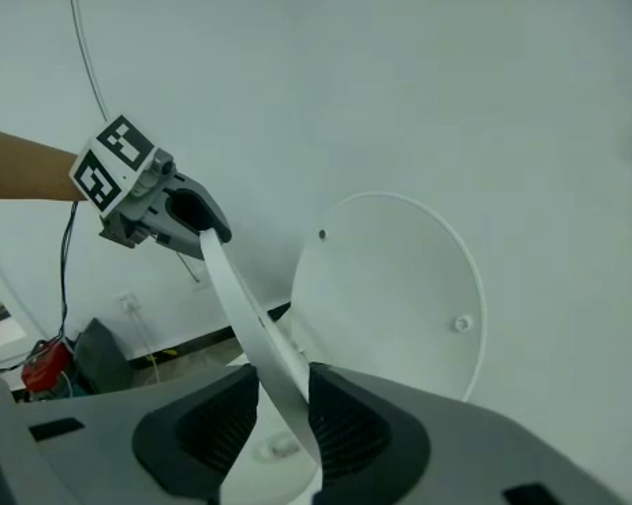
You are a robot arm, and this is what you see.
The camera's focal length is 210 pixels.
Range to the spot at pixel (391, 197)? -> 24.9 cm
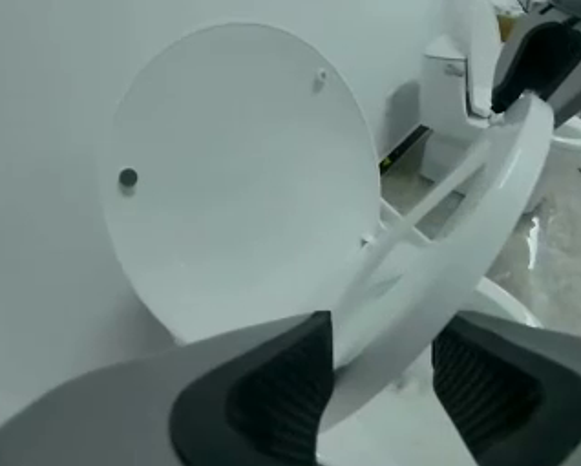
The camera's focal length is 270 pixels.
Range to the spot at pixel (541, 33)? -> 13.1 cm
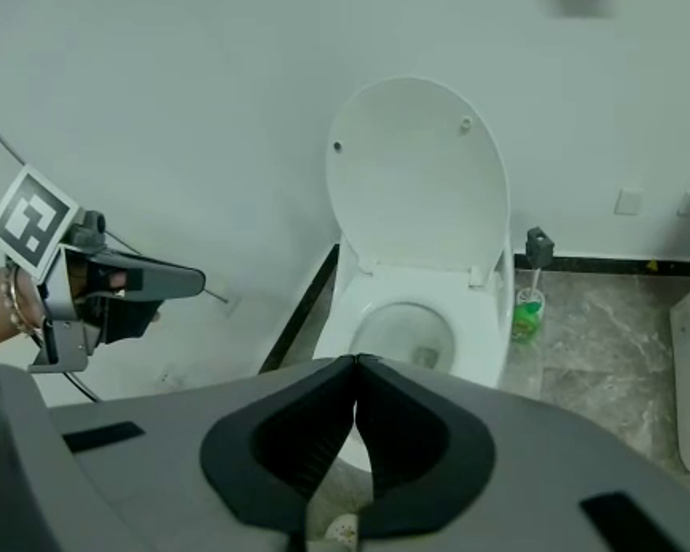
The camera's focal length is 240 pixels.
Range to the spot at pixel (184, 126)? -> 63.0 cm
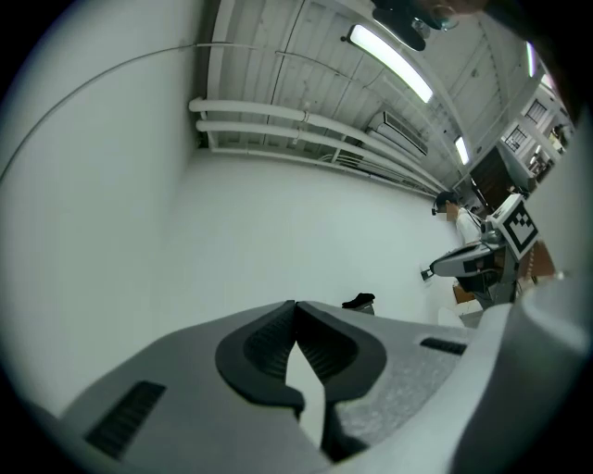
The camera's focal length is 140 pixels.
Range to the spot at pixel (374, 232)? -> 130.2 cm
